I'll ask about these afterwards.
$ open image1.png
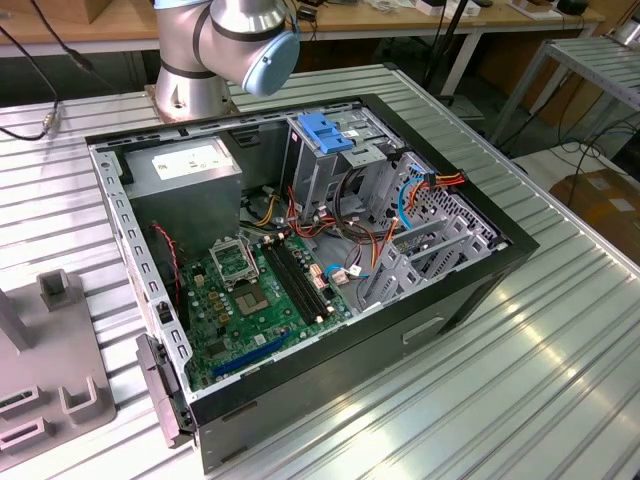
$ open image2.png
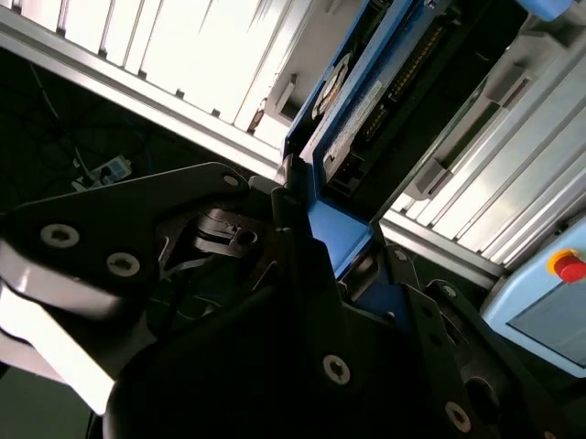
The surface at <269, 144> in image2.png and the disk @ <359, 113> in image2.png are 26.9 cm apart.
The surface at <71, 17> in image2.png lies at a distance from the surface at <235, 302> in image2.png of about 37.6 cm.
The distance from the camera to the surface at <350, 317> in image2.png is 8.9 cm.
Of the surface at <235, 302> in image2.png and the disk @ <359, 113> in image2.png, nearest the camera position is the surface at <235, 302> in image2.png.
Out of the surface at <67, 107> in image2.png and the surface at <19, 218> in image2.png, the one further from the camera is the surface at <67, 107> in image2.png.
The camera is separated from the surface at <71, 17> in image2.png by 33.1 cm.
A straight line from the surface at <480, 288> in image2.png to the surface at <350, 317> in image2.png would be 47.2 cm long.
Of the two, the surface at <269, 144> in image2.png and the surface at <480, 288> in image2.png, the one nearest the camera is the surface at <269, 144> in image2.png.
